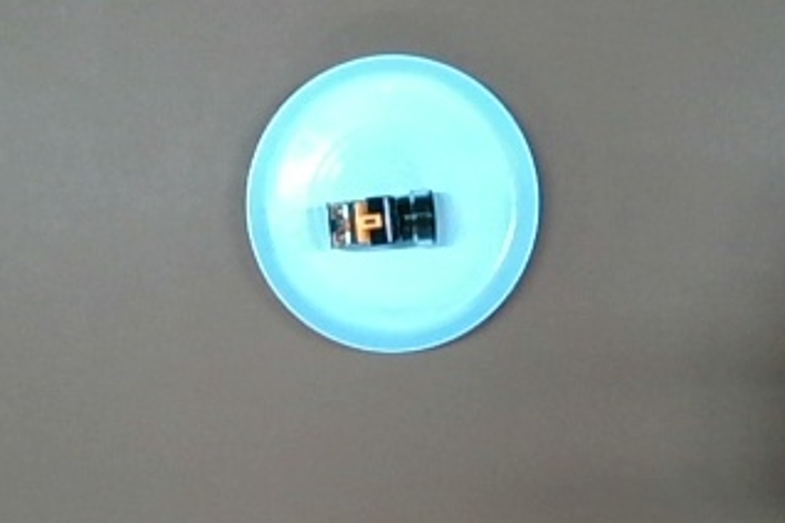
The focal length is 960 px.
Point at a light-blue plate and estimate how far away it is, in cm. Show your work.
Location: (386, 122)
Endpoints: (393, 55), (393, 351)
Apparent span = 351 - 55 = 296 px
True span ≈ 18.5 cm
Depth = focal length · true span / apparent span = 960 · 18.5 / 296 = 60.0 cm
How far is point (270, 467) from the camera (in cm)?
65.4
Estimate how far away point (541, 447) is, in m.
0.645
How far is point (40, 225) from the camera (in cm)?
63.3
